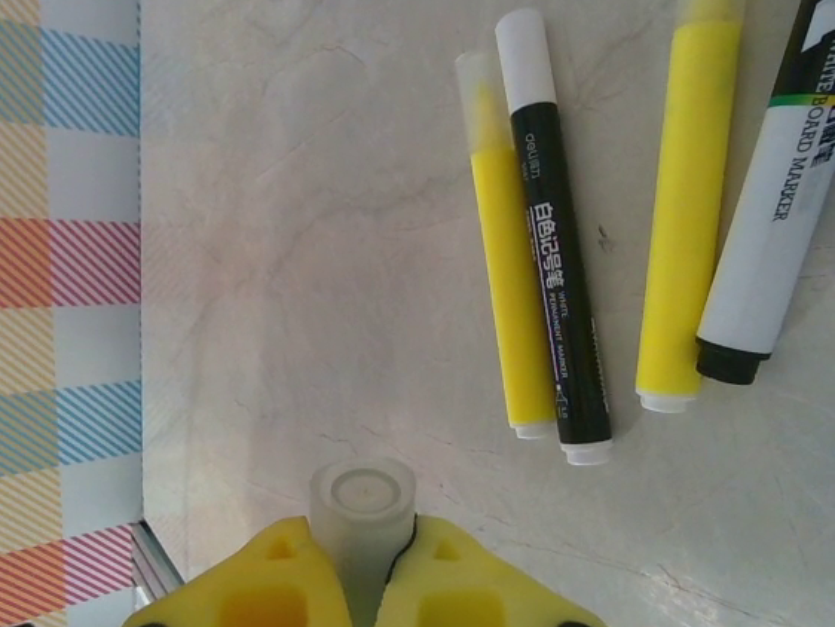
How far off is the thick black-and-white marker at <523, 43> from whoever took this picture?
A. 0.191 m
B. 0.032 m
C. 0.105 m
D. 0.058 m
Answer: A. 0.191 m
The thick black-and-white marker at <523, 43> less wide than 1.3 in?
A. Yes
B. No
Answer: A. Yes
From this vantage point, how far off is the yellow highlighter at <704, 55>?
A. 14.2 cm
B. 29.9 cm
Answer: A. 14.2 cm
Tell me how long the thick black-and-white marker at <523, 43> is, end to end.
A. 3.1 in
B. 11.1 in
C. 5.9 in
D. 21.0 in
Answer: C. 5.9 in
